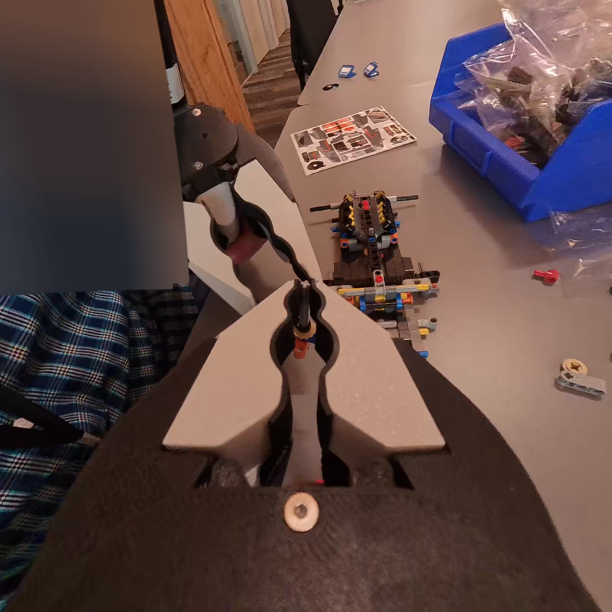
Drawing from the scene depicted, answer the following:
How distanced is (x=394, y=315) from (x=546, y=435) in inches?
4.71

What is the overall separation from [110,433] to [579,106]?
345mm

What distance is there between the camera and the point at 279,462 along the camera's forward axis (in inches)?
7.69

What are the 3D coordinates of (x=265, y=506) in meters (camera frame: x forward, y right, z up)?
(0.050, -0.007, -0.034)

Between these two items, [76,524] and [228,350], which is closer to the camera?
[76,524]

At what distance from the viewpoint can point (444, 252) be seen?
0.277 meters

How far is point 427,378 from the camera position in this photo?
0.081 metres

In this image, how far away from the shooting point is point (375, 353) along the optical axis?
8.9cm

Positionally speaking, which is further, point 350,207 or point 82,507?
point 350,207

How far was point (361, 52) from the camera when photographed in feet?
2.363

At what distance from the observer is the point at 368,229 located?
0.261 metres

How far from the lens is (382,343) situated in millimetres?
93

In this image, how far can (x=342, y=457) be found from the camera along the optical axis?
7.3 centimetres

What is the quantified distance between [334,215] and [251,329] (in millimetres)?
280

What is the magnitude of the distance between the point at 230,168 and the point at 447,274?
19.9cm

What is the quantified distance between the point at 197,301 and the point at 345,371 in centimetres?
35.2

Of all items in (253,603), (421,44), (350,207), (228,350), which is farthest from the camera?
(421,44)

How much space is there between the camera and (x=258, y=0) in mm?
3908

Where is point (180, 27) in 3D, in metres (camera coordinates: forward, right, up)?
(0.458, -0.194, 0.430)

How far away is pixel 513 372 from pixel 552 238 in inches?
5.62

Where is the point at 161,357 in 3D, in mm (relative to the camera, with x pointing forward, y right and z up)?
(335, -167, -60)

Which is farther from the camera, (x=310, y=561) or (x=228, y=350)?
(x=228, y=350)

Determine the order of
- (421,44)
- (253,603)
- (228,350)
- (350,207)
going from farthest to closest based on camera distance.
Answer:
1. (421,44)
2. (350,207)
3. (228,350)
4. (253,603)
